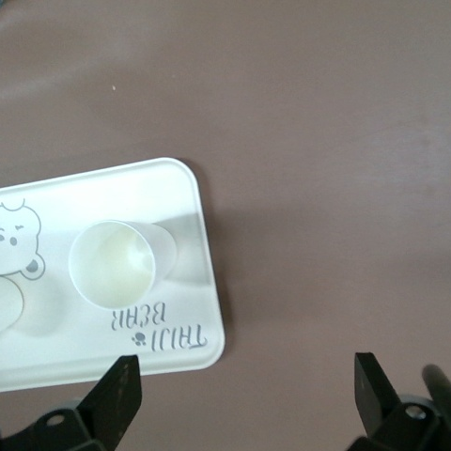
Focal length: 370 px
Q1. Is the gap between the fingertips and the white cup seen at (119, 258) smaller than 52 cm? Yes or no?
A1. yes

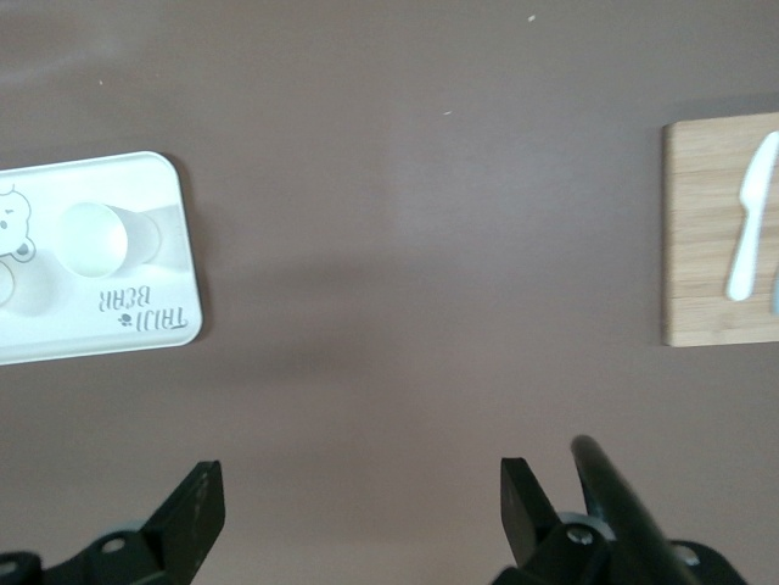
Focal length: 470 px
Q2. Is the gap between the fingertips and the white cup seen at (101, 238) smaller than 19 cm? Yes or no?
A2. no

